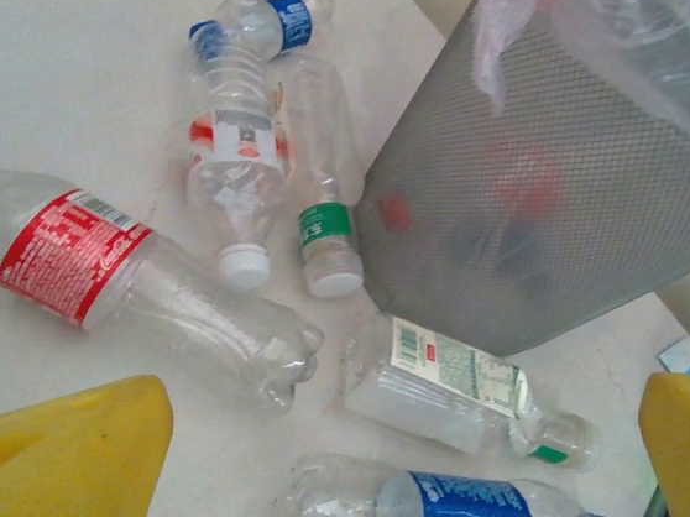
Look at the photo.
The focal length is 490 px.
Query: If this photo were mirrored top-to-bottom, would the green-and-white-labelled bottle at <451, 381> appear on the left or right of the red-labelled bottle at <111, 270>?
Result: right
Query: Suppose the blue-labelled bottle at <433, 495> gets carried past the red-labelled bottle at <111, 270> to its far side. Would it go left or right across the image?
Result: left
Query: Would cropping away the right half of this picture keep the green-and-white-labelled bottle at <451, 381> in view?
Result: no
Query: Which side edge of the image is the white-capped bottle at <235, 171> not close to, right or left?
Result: right
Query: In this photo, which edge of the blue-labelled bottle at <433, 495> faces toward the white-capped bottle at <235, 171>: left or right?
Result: left
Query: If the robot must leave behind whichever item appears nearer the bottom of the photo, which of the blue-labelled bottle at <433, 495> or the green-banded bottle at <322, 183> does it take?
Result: the green-banded bottle
